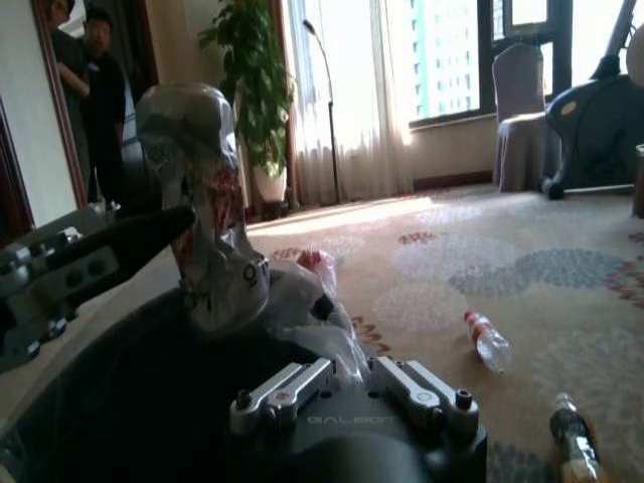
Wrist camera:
| range to the spot at pixel (410,68) | 3.32 m |
| measured depth of the spot at pixel (617,404) | 0.65 m |
| the spot at pixel (64,117) depth estimate | 2.36 m |
| sensor-to-spot at pixel (488,267) distance | 1.33 m |
